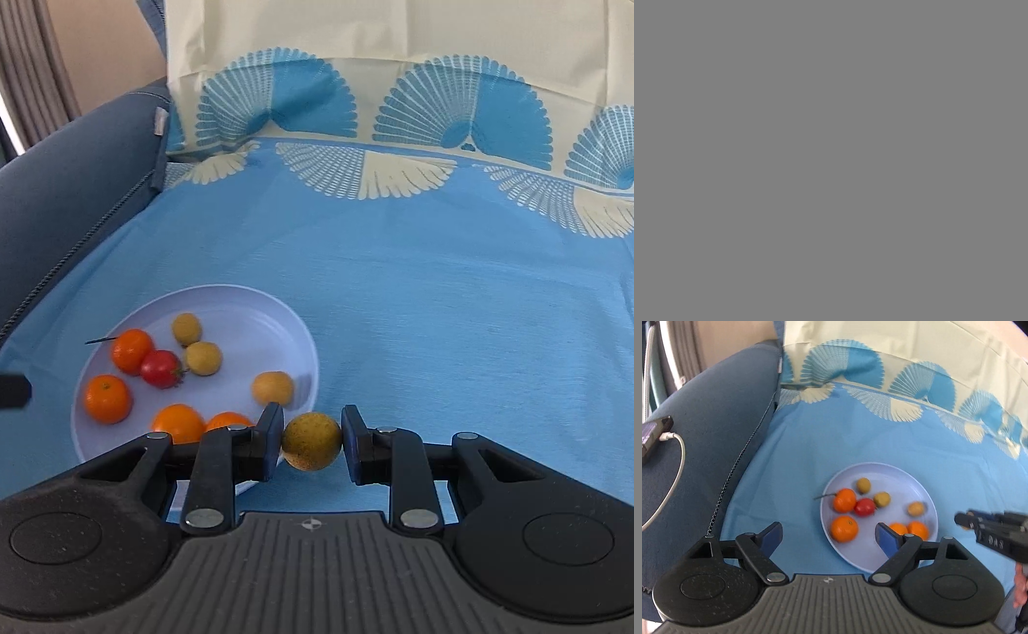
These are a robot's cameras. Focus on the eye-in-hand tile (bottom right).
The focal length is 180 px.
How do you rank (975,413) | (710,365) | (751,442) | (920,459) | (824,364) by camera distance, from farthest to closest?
(710,365)
(975,413)
(824,364)
(920,459)
(751,442)

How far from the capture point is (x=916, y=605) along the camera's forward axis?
0.042 meters

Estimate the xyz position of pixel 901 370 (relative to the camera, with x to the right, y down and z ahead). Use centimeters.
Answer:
(22.3, -35.1, 45.0)

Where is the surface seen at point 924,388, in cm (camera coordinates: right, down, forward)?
(31.8, -31.5, 48.4)

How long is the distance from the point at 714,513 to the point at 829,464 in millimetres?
218

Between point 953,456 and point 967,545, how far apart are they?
245 millimetres

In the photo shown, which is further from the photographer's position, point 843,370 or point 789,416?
point 843,370

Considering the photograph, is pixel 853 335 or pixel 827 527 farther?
pixel 853 335

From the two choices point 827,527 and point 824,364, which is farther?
point 824,364

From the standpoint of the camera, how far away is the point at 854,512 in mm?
273

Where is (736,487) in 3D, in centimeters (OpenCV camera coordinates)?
(-14.9, 0.9, 25.8)

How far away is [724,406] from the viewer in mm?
240

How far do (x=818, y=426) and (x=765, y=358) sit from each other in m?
0.254

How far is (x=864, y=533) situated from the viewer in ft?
0.844

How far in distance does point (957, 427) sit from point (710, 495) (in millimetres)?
680

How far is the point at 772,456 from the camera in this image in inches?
12.73

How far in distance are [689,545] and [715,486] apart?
98mm

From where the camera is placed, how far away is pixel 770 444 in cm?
33.3

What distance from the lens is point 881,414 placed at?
1.486 feet

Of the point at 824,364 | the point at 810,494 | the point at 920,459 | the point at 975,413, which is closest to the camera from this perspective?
the point at 810,494

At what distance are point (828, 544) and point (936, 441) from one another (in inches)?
15.42

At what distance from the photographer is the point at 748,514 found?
0.816 feet

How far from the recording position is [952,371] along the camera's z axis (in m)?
0.423
